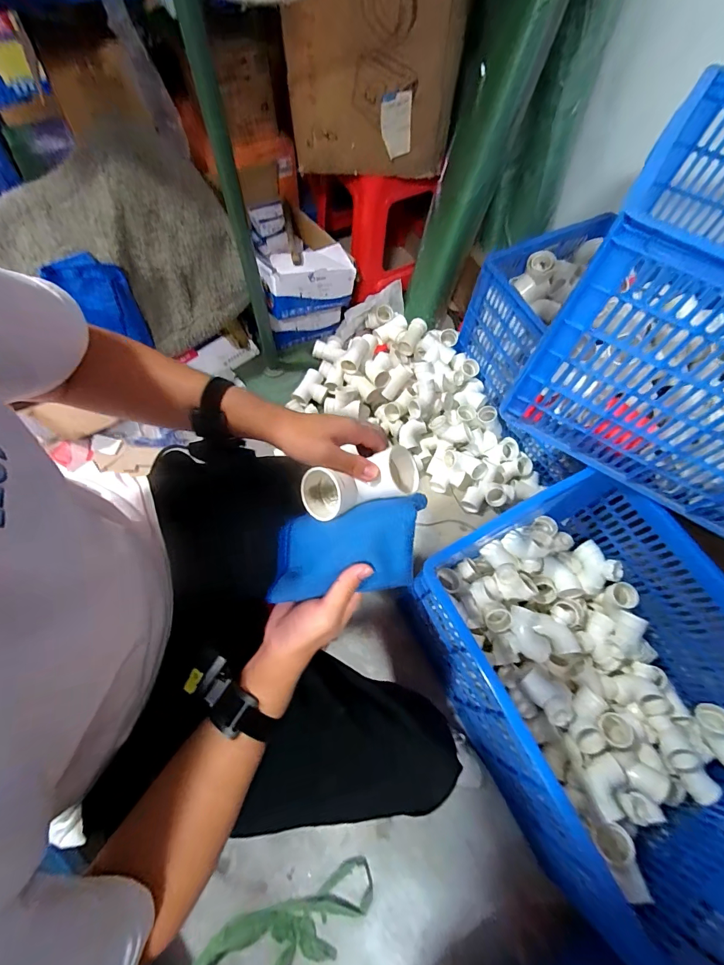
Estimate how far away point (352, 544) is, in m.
0.386
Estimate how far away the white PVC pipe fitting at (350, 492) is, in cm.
42.5
